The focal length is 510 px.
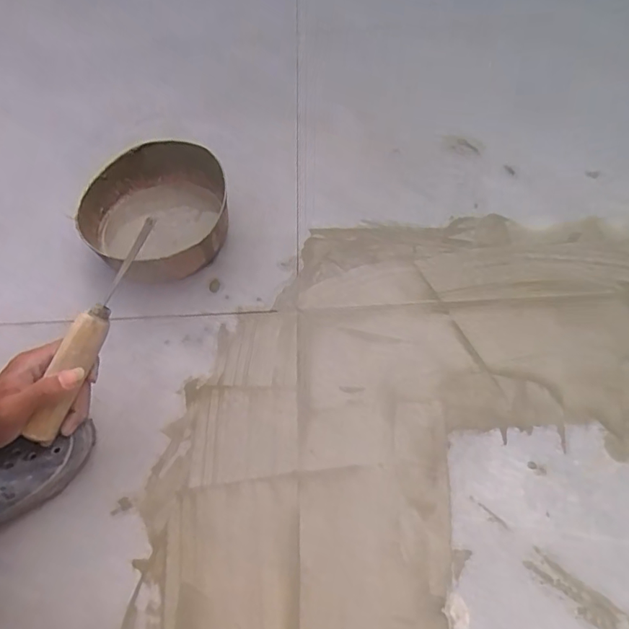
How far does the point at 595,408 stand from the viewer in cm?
50.9

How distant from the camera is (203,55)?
0.818 meters

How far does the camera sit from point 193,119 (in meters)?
0.796

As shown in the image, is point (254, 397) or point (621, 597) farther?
point (254, 397)

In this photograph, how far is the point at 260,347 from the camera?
1.838 feet

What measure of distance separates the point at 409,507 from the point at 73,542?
30.7cm

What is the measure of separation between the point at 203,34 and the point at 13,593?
2.625ft

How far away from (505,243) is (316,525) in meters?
0.397

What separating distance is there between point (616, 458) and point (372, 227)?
14.24 inches

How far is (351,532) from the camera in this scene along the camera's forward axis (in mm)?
458

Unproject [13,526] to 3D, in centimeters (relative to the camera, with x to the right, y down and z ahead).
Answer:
(-27.6, 19.4, 46.9)

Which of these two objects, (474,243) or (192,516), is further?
(474,243)

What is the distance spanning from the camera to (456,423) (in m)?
0.508

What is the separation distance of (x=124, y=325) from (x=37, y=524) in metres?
0.220

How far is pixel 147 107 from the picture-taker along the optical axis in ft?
2.642

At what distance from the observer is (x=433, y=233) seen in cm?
63.4

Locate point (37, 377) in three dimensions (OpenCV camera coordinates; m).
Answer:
(-0.244, 0.056, 0.452)

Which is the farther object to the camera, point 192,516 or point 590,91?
point 590,91

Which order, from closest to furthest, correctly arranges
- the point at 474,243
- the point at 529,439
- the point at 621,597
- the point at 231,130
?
the point at 621,597 → the point at 529,439 → the point at 474,243 → the point at 231,130

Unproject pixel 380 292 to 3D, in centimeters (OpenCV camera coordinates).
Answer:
(7.7, -2.6, 59.5)

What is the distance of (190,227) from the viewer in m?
0.669

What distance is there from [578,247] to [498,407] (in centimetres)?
24.6

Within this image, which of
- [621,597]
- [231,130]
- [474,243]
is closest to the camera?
[621,597]
